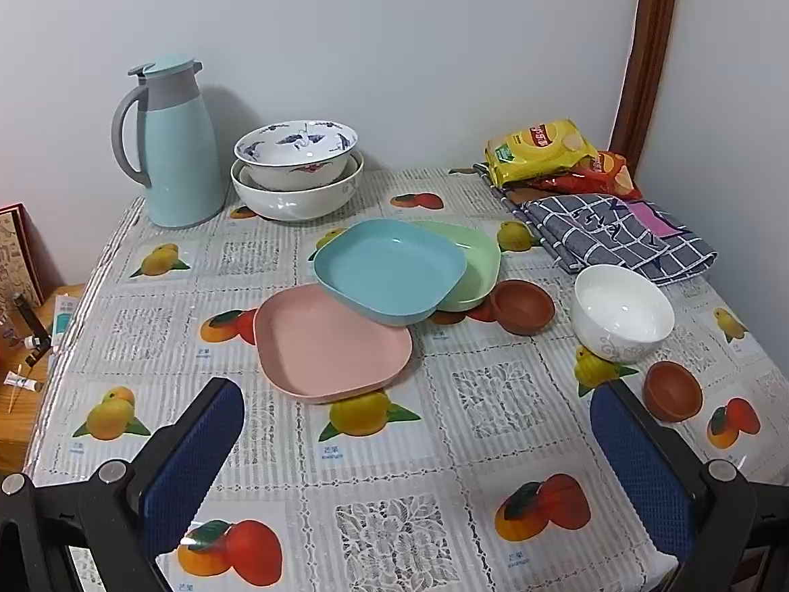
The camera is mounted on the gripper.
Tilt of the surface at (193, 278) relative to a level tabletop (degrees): 0
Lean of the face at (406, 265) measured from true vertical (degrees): 83
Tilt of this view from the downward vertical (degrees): 48
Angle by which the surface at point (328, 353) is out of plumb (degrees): 87
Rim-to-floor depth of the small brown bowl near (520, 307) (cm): 1.8
